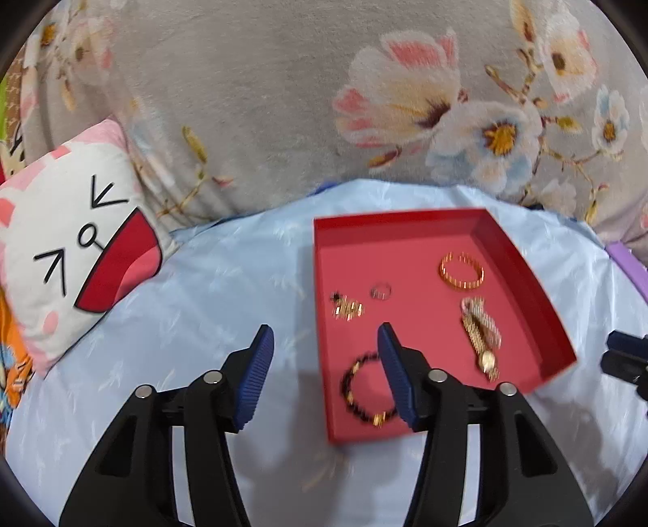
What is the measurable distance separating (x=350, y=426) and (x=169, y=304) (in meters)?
0.261

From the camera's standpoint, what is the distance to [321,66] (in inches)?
9.49

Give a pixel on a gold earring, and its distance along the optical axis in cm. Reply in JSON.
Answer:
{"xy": [347, 308], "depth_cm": 25.8}

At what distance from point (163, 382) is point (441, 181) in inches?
18.90

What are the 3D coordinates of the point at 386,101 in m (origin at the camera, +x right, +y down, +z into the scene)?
(0.083, -0.213, 0.272)

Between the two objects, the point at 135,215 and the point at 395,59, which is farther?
the point at 135,215

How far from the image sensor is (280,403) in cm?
19.4

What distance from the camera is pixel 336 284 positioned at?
28.3 cm

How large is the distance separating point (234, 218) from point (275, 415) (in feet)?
1.078

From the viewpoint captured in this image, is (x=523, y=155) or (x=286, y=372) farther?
(x=523, y=155)

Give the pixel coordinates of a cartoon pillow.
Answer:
[73,243]

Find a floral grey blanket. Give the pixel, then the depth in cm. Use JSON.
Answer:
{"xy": [259, 101], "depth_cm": 27.9}

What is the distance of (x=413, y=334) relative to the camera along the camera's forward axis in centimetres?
23.0

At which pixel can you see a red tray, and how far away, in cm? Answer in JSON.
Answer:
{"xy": [523, 264], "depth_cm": 22.2}

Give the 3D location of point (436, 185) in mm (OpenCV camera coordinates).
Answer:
(187, -129, 370)

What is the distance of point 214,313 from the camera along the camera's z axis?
269mm

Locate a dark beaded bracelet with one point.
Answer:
[361, 393]

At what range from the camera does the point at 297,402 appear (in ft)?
0.638

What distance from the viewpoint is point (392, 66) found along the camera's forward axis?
0.758ft

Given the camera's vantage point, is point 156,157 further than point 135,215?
Yes

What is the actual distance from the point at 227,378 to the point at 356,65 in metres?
0.336

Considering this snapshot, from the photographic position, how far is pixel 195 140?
313 mm

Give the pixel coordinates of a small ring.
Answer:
(381, 291)
